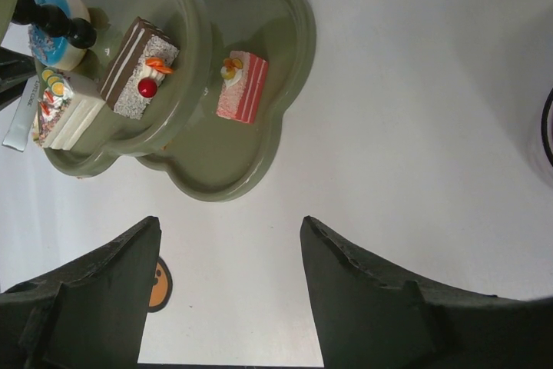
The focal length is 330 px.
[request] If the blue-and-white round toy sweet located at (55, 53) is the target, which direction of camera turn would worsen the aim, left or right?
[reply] Right
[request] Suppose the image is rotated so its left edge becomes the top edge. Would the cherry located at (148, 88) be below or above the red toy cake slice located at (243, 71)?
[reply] Above
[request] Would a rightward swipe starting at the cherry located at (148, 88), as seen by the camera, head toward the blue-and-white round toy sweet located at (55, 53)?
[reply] No
